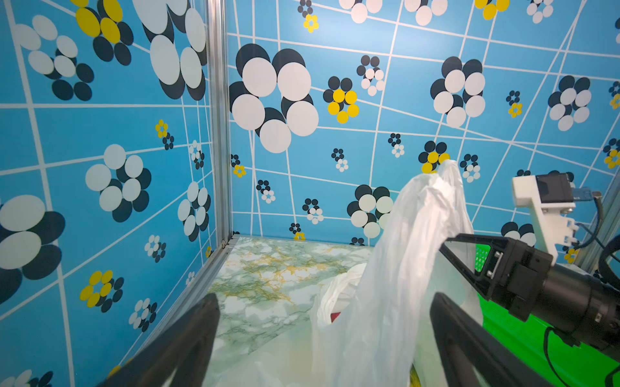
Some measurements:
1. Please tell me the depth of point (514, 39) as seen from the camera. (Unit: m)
around 0.565 m
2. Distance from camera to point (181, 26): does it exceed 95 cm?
no
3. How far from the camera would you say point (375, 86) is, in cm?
around 59.7 cm
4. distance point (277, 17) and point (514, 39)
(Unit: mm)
around 616 mm
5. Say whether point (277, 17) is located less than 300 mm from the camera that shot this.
no
